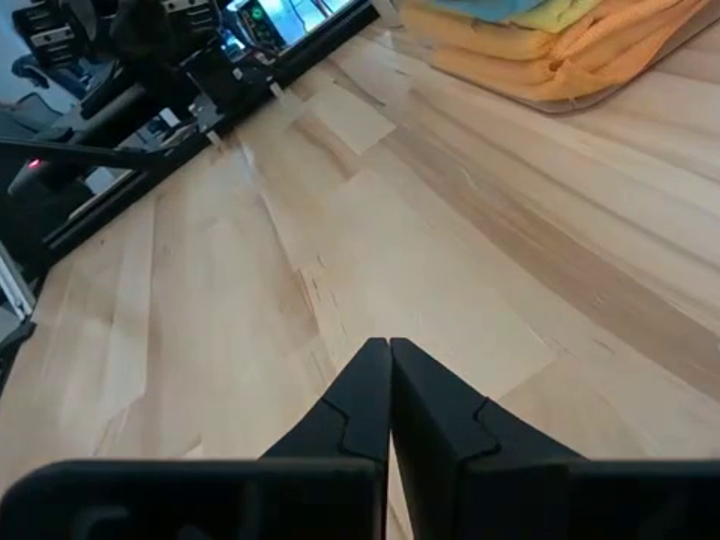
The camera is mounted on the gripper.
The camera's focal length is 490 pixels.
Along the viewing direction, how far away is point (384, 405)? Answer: 73 millimetres or so.
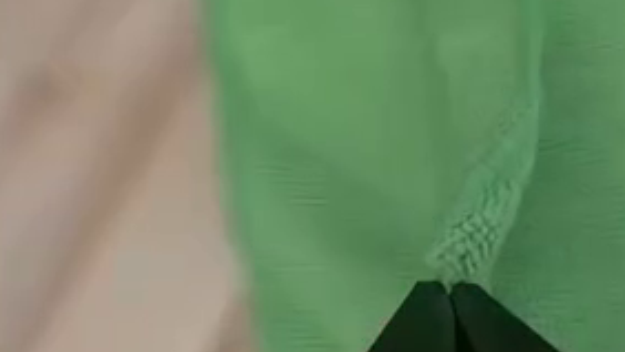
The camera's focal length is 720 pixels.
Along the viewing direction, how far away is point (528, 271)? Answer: 157 millimetres or so.
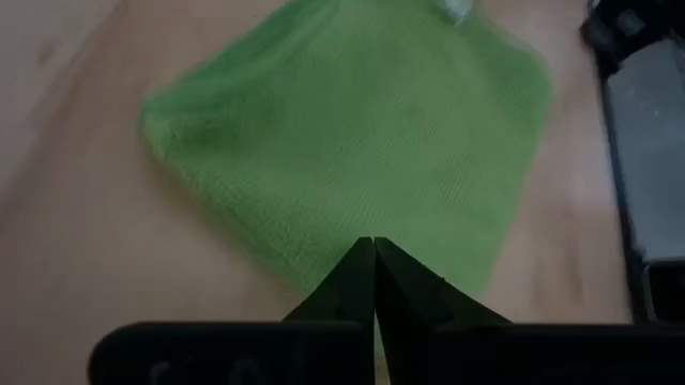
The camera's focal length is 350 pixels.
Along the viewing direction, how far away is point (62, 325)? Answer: 95 millimetres or so.
